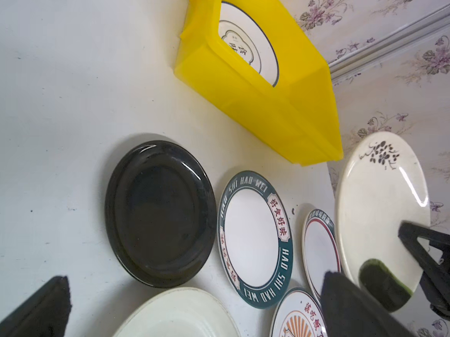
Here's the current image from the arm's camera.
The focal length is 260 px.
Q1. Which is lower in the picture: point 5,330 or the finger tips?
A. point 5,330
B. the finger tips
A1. A

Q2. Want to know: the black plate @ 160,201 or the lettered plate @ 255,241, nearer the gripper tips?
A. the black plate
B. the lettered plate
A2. A

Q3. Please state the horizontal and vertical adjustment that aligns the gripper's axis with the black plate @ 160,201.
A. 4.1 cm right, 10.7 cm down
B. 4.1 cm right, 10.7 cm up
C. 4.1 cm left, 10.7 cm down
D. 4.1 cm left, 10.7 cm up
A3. C

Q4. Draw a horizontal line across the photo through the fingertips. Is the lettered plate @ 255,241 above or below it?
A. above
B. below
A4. A

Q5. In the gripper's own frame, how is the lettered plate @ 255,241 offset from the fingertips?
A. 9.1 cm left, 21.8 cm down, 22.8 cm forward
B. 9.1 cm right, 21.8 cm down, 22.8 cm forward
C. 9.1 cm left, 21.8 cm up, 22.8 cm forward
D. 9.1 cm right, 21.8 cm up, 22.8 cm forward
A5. B

